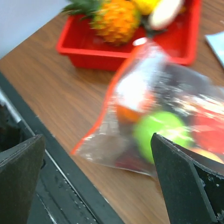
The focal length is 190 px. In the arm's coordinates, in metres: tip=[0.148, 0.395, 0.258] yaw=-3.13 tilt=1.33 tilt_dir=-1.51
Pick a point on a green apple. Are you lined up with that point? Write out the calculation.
Green apple: at (163, 129)
Going straight down, the gripper lands at: (122, 176)
Gap right in the image ≈ 0.072 m
Gap up in the image ≈ 0.047 m
Image right, in the arm's axes = (cos(yaw), sin(yaw)) = (cos(-3.13), sin(-3.13)) = (-1.000, -0.012)
Image up, in the arm's axes = (-sin(yaw), cos(yaw)) = (0.012, -1.000)
Move = gap right * image right + gap up * image up = 0.072 * (-1.000, -0.012) + 0.047 * (0.012, -1.000) = (-0.071, -0.048) m
New position = tip + move = (0.148, 0.395) + (-0.071, -0.048) = (0.077, 0.347) m
Length of the move = sqrt((-0.071)^2 + (-0.048)^2) = 0.086 m
Lined up (within 0.02 m)? 0.086 >= 0.02, so no
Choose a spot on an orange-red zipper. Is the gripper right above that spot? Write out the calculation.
Orange-red zipper: at (91, 132)
Going straight down, the gripper lands at: (122, 176)
Gap right in the image ≈ -0.043 m
Gap up in the image ≈ 0.066 m
Image right, in the arm's axes = (cos(yaw), sin(yaw)) = (cos(-3.13), sin(-3.13)) = (-1.000, -0.012)
Image up, in the arm's axes = (-sin(yaw), cos(yaw)) = (0.012, -1.000)
Move = gap right * image right + gap up * image up = -0.043 * (-1.000, -0.012) + 0.066 * (0.012, -1.000) = (0.044, -0.065) m
New position = tip + move = (0.148, 0.395) + (0.044, -0.065) = (0.192, 0.330) m
Length of the move = sqrt(0.044^2 + (-0.065)^2) = 0.078 m
Lined up (within 0.02 m)? 0.078 >= 0.02, so no
